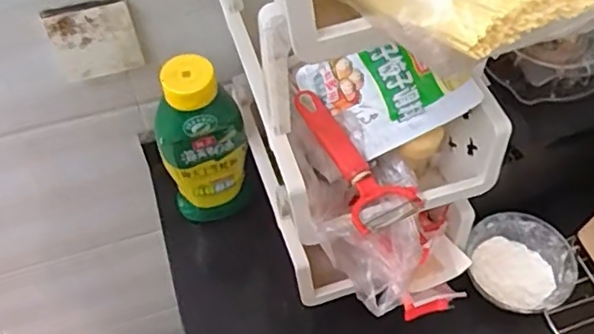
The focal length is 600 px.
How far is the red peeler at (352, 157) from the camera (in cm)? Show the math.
Endpoints: (298, 91), (369, 233)
Physical span ≈ 14.8 cm
Span in pixels = √((369 − 298)² + (233 − 91)²) = 159 px
Distance from the camera = focal length × physical span / span in pixels = 600 × 14.8 / 159 = 55.8 cm
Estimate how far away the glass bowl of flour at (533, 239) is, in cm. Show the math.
Endpoints: (468, 269), (578, 269)
Physical span ≈ 12.6 cm
Span in pixels = 578 − 468 = 110 px
Distance from the camera = focal length × physical span / span in pixels = 600 × 12.6 / 110 = 68.7 cm
